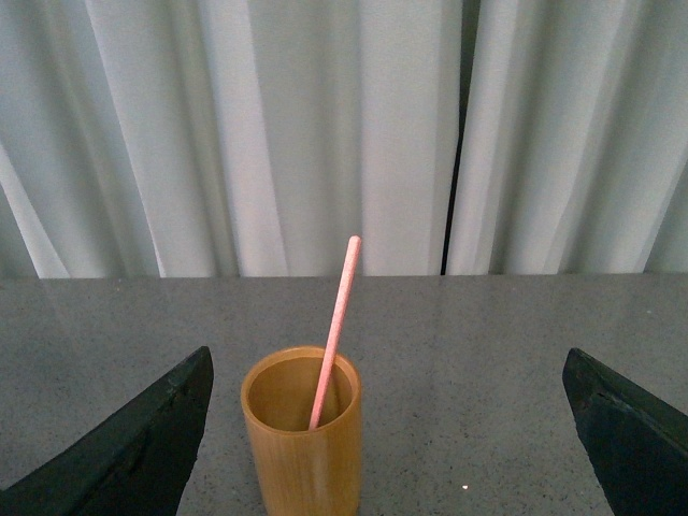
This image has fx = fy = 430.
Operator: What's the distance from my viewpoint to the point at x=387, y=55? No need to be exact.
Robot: ~50 cm.
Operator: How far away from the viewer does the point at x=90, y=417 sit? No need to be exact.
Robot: ~44 cm.
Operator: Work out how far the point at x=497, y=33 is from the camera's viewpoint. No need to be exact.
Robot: ~49 cm.
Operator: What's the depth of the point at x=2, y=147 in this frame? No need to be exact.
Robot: ~55 cm.
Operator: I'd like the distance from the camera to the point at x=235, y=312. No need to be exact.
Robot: ~59 cm.
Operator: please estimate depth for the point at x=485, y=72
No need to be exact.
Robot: ~51 cm.
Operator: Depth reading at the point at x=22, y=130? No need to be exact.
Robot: ~55 cm.
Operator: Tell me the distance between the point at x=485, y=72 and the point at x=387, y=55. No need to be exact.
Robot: ~12 cm.
